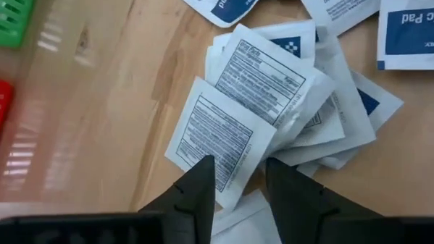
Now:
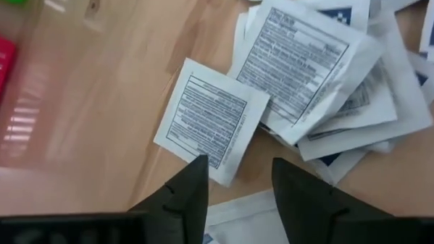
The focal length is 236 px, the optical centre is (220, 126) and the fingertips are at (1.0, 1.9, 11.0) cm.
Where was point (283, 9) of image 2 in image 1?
[250, 41]
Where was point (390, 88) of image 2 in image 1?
[340, 111]
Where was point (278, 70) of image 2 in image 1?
[244, 96]
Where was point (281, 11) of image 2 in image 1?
[249, 43]
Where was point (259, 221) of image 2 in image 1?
[248, 227]
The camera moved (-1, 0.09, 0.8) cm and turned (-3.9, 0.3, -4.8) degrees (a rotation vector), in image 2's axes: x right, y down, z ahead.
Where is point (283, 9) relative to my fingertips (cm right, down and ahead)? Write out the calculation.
Match in image 1: (250, 41)
Lens distortion: small
With the camera's turn undone = (250, 41) rotated by (3.9, -0.3, 4.8) degrees = (257, 25)
Parallax in x = 257 - 283 = -26 px
Pixels from centre = 257 - 220 = 37 px
Depth = (focal length * move right - pixels from centre * move ahead) / parallax = (236 * (-1) - 37 * 0.8) / (-26) = (-236 - 29.6) / (-26) = -265.6 / (-26) = 10.2 cm
Right of the camera = (x - centre x) * depth / focal length = (283 - 220) * 10.2 / 236 = 2.7 cm
Down from the camera = (y - centre y) * depth / focal length = (9 - 126) * 10.2 / 236 = -5.1 cm
From the fingertips = (right, down, depth) - fingertips = (2.7, -5.1, 10.2) - (1.0, 1.9, 11.0) = (1.7, -7.0, -0.8) cm
Between the fingers? no
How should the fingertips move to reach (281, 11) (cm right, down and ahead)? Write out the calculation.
Match in image 1: (249, 43)
Lens distortion: small
With the camera's turn undone = (249, 43) rotated by (3.9, -0.3, 4.8) degrees = (256, 27)
Parallax in x = 256 - 281 = -25 px
Pixels from centre = 256 - 220 = 36 px
Depth = (focal length * move right - pixels from centre * move ahead) / parallax = (236 * (-1) - 36 * 0.8) / (-25) = (-236 - 28.8) / (-25) = -264.8 / (-25) = 10.6 cm
Right of the camera = (x - centre x) * depth / focal length = (281 - 220) * 10.6 / 236 = 2.7 cm
Down from the camera = (y - centre y) * depth / focal length = (11 - 126) * 10.6 / 236 = -5.2 cm
From the fingertips = (right, down, depth) - fingertips = (2.7, -5.2, 10.6) - (1.0, 1.9, 11.0) = (1.7, -7.1, -0.4) cm
Between the fingers? no
